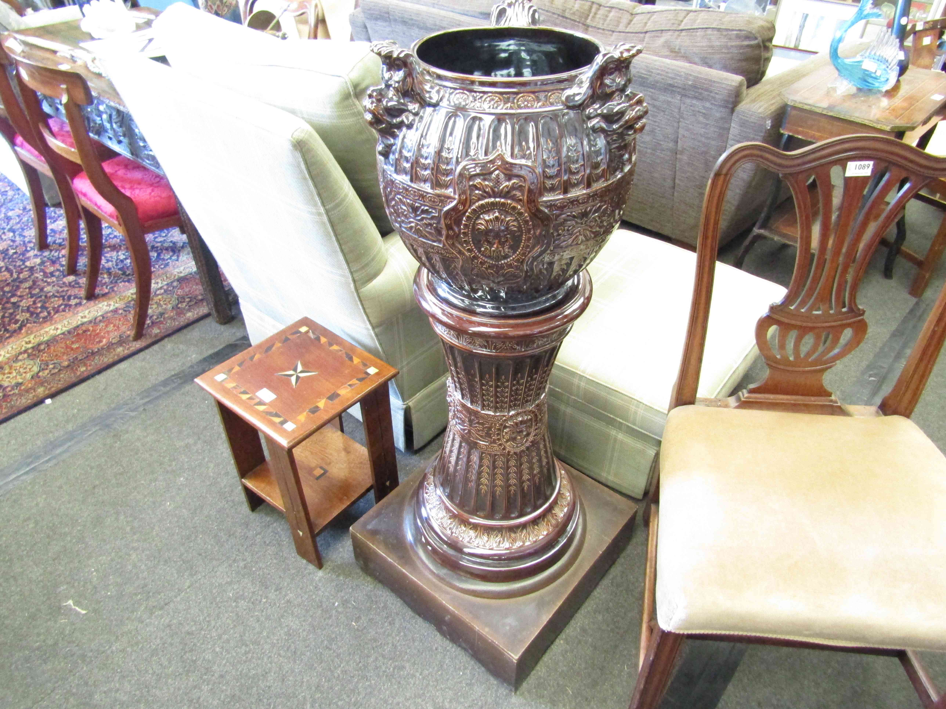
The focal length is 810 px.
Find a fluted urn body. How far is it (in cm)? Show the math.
Position in the image: (506, 157)
Opposite edges: (498, 310), (509, 26)
Size in the image = √((509 − 498)² + (310 − 26)²) = 284 px
Real size ≈ 39.2 cm
Depth = focal length × real size / size in the image = 810 × 39.2 / 284 = 111.8 cm
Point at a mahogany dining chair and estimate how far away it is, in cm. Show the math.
Position in the image: (101, 181)
Opposite edges: (27, 60), (147, 318)
Size in the image = √((147 − 27)² + (318 − 60)²) = 285 px
Real size ≈ 78.9 cm
Depth = focal length × real size / size in the image = 810 × 78.9 / 285 = 224.2 cm
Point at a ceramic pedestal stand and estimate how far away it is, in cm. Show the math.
Position in the image: (497, 498)
Opposite edges: (491, 671), (502, 317)
Size in the image = √((502 − 491)² + (671 − 317)²) = 354 px
Real size ≈ 66.9 cm
Depth = focal length × real size / size in the image = 810 × 66.9 / 354 = 153.1 cm
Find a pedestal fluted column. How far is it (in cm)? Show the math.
Position in the image: (499, 441)
Opposite edges: (497, 580), (499, 317)
Size in the image = √((499 − 497)² + (580 − 317)²) = 263 px
Real size ≈ 48.7 cm
Depth = focal length × real size / size in the image = 810 × 48.7 / 263 = 150.0 cm
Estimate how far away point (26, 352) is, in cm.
236.2
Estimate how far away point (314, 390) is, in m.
1.58
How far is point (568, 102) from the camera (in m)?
1.08
